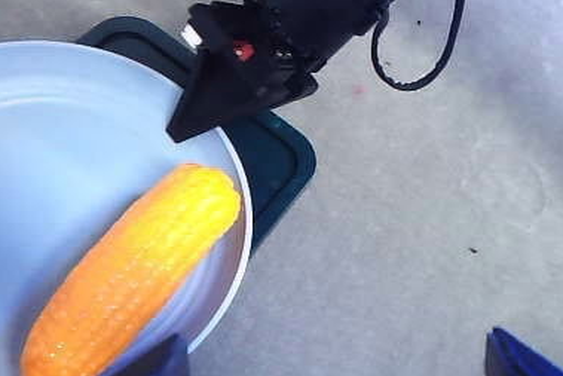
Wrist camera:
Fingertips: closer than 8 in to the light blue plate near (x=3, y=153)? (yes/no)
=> No
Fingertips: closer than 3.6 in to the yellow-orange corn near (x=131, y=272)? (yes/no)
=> No
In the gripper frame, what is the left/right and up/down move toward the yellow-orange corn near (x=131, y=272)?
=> Left by 4.0 in; down by 3.2 in
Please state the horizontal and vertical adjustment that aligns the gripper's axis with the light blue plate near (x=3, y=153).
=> Left by 7.3 in; down by 1.6 in
